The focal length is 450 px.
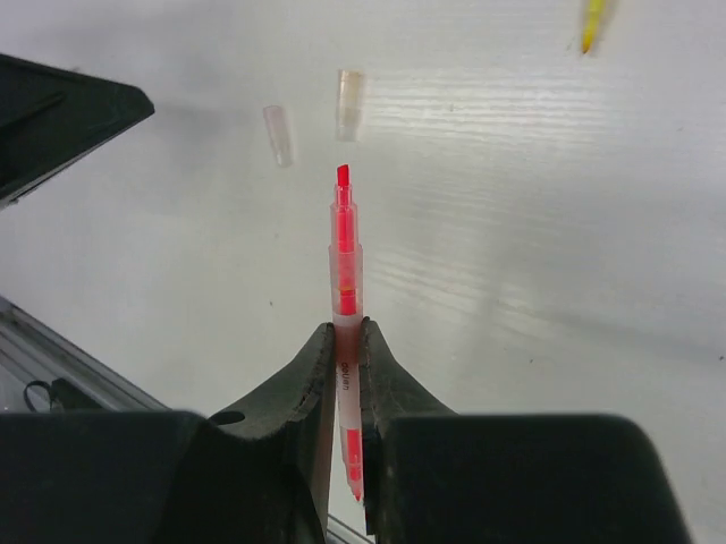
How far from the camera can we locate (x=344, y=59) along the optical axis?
0.722 ft

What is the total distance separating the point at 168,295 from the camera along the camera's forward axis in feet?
1.156

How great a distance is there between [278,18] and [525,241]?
6.91 inches

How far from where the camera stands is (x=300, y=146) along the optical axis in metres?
0.247

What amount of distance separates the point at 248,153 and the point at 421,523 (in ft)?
0.881

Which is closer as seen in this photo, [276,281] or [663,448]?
[663,448]

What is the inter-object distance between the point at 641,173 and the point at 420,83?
9.9 cm

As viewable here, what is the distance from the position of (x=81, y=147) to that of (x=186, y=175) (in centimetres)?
11.2

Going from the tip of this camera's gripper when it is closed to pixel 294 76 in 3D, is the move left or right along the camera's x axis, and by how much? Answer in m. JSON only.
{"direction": "left", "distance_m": 0.033}

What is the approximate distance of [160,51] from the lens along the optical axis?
29.9 cm

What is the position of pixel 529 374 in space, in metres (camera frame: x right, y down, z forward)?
(0.073, 0.044, 0.199)

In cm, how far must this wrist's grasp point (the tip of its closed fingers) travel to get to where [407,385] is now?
6.0

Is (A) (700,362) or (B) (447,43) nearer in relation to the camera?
(A) (700,362)

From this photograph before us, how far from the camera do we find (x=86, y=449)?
3.3cm

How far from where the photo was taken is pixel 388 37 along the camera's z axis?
0.672ft

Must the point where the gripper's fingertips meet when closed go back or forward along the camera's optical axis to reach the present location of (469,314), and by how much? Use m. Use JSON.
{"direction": "forward", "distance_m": 0.061}

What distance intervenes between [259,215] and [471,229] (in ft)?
0.449

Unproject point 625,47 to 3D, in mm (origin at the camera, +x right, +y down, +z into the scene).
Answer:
(91, -80, 155)

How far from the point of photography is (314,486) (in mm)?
68

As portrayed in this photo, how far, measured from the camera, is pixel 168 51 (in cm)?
29.5

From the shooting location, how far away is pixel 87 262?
0.422 metres

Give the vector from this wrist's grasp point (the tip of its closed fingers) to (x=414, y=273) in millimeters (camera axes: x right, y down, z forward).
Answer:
(30, -20, 73)

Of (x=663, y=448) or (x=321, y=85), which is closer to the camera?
(x=663, y=448)

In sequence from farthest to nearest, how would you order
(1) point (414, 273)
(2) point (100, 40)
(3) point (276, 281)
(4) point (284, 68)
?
1. (2) point (100, 40)
2. (3) point (276, 281)
3. (4) point (284, 68)
4. (1) point (414, 273)

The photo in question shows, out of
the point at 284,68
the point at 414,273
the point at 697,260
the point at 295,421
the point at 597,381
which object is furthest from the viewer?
the point at 284,68

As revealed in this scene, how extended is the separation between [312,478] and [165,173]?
31.1 centimetres

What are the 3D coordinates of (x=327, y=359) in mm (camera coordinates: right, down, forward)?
(-9, 20, 108)
